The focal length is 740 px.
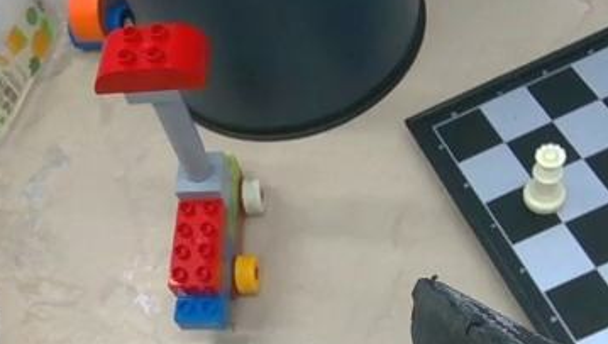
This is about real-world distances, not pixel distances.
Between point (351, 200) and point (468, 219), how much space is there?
87 millimetres

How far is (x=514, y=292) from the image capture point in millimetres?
478

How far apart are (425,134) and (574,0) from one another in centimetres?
17.5

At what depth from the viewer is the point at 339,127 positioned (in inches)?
23.21

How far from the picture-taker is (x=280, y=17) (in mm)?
490

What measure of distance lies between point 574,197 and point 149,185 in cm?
31.4

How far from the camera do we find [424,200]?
0.543 metres

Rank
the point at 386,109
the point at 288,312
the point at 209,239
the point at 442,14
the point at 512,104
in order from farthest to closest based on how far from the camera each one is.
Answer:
1. the point at 442,14
2. the point at 386,109
3. the point at 512,104
4. the point at 288,312
5. the point at 209,239

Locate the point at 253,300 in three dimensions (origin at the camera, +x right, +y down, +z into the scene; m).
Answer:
(-0.037, 0.092, 0.524)

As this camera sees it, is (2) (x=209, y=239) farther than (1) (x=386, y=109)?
No

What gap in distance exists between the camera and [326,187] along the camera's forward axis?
564 millimetres

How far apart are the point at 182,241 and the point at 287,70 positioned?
14.5 centimetres

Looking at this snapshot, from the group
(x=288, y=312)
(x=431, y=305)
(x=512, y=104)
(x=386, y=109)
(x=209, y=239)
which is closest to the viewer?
(x=431, y=305)

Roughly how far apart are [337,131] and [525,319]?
19.9 cm

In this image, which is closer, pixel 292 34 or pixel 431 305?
pixel 431 305

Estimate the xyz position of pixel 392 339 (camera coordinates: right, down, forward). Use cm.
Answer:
(5.7, 11.1, 49.3)

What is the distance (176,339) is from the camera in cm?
51.8

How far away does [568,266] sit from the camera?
478mm

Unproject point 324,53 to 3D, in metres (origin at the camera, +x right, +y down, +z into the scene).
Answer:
(0.013, -0.083, 0.532)

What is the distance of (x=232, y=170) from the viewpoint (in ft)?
1.739

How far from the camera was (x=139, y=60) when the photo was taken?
0.392m

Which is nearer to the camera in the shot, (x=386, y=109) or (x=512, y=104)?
(x=512, y=104)

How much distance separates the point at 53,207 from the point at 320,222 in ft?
0.751
